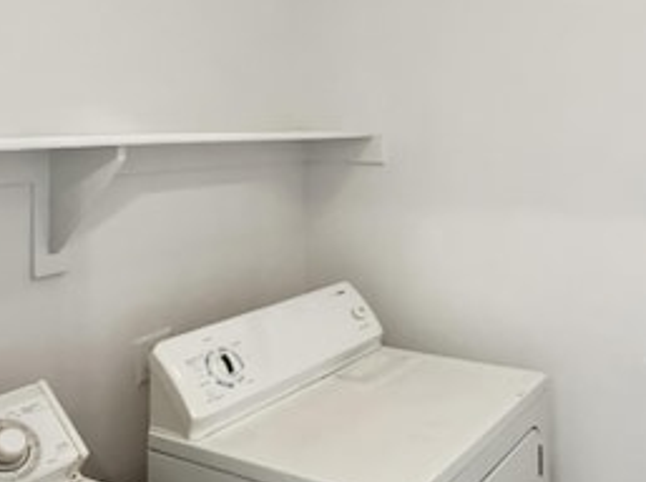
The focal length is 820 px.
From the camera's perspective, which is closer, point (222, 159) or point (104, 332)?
point (104, 332)

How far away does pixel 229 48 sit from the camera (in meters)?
2.38

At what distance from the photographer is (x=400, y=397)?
1.89 meters

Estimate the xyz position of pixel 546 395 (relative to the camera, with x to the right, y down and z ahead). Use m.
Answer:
(0.58, 0.40, 2.03)

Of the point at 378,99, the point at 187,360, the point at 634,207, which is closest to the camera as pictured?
the point at 187,360

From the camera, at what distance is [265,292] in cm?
249

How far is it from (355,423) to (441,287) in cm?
77

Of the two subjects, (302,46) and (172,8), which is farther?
(302,46)

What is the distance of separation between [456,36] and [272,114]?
0.58m

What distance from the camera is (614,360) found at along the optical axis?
210 centimetres

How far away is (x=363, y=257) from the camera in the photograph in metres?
2.55

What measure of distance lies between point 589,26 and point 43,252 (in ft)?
4.64

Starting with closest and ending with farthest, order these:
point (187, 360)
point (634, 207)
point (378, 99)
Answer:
point (187, 360), point (634, 207), point (378, 99)

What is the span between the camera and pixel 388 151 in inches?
97.8

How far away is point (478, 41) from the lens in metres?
2.31

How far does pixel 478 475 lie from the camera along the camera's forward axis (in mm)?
1620

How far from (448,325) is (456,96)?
0.64 metres

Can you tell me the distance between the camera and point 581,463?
2.16 m

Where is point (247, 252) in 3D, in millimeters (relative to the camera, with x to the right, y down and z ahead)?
(-203, 43, 2427)

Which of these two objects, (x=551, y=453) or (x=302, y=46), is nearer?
(x=551, y=453)

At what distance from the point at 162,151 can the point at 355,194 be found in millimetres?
641

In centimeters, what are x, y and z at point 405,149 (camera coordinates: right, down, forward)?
(25, -26, 245)

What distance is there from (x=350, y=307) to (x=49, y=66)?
91 cm
